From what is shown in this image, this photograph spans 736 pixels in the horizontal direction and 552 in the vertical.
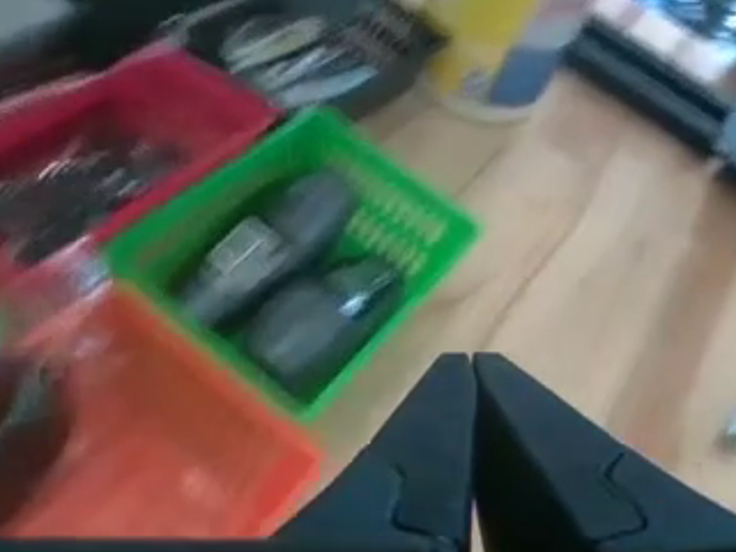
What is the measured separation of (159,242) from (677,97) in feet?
1.49

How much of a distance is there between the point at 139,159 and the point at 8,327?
143 millimetres

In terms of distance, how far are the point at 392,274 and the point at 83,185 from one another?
15.9cm

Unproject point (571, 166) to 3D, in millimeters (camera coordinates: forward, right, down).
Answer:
(524, 146, -78)

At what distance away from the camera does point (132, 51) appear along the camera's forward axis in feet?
1.09

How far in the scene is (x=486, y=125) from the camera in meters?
0.53

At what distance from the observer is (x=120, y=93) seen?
0.41m

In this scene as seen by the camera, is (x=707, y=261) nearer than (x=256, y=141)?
No

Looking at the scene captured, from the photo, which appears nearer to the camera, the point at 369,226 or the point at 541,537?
the point at 541,537

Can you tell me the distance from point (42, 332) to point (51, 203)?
10.7 cm

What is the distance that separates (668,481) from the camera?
6.6cm

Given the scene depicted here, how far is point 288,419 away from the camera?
28.3 centimetres

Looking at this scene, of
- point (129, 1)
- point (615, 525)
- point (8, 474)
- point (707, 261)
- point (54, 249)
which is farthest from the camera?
point (707, 261)

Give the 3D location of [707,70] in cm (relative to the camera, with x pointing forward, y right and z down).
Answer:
(66.4, 31.3, -19.0)

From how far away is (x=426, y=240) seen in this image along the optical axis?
1.291 feet

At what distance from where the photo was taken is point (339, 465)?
13.44 inches

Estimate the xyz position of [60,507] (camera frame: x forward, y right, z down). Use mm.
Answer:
(298, -119, 90)

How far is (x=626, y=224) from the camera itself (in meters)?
0.50

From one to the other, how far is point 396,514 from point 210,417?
0.25 meters

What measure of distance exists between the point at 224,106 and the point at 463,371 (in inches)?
12.26

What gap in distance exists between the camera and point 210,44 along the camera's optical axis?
461 millimetres

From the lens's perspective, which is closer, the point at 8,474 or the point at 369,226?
the point at 8,474

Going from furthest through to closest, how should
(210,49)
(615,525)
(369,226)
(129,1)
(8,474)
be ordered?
1. (210,49)
2. (369,226)
3. (129,1)
4. (8,474)
5. (615,525)
